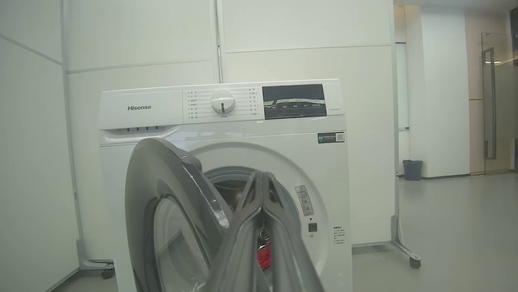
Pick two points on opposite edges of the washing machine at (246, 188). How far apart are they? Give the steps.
Actual size: about 55.0 cm
Endpoints: (104, 193), (348, 185)
Size in pixels = sqrt((348 - 104)^2 + (193 - 185)^2) = 244 px
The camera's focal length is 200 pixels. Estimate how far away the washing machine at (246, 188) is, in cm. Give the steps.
Depth = focal length * actual size / size in pixels = 200 * 55.0 / 244 = 45.1 cm
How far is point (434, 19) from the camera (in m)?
2.306
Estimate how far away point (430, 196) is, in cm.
191.5
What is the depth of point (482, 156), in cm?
243.5
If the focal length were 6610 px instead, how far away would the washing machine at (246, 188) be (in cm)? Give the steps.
Depth = focal length * actual size / size in pixels = 6610 * 55.0 / 244 = 1490.0 cm
